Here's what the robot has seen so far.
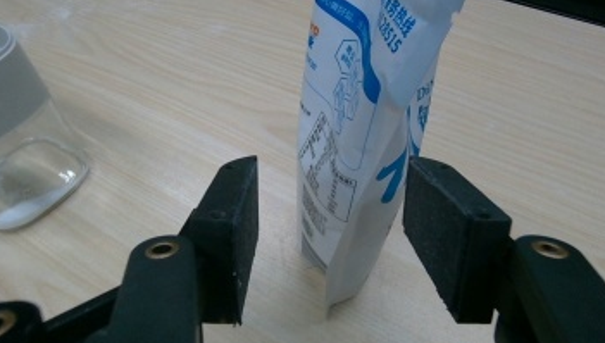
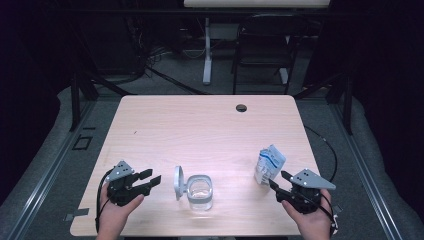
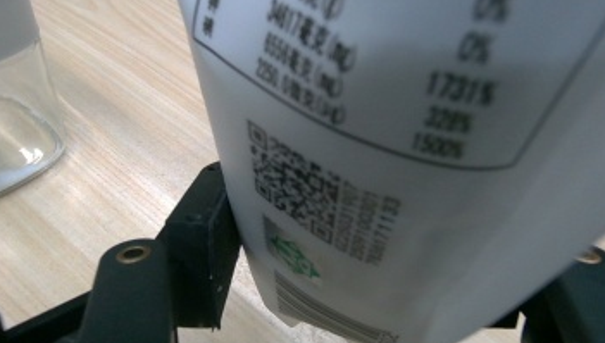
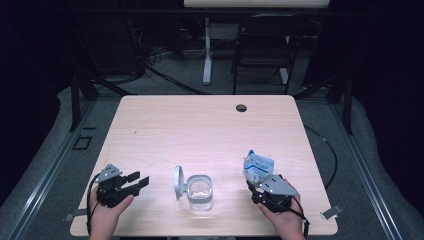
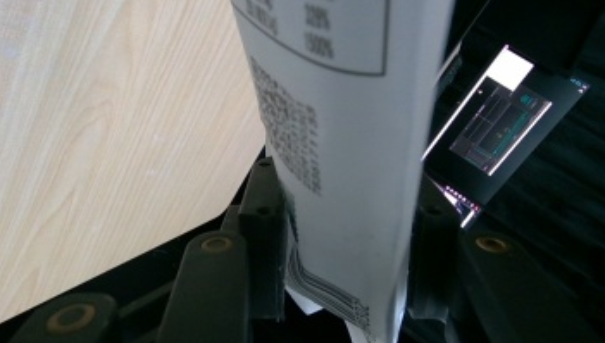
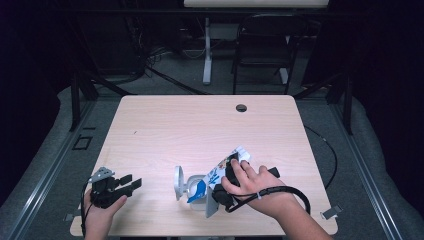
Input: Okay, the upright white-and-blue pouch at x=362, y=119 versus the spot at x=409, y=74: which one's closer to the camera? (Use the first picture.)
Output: the spot at x=409, y=74
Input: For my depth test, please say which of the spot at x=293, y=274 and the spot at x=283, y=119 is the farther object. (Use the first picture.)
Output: the spot at x=283, y=119
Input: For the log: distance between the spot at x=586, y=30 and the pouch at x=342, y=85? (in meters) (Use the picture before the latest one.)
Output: about 1.729m
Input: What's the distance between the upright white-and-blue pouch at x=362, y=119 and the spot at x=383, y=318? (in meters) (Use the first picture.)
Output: about 0.144m
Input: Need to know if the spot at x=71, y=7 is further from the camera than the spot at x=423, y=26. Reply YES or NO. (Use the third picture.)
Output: YES
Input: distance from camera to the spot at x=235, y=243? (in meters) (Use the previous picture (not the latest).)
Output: about 0.071m
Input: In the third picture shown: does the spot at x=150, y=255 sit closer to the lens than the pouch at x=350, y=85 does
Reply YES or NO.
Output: NO
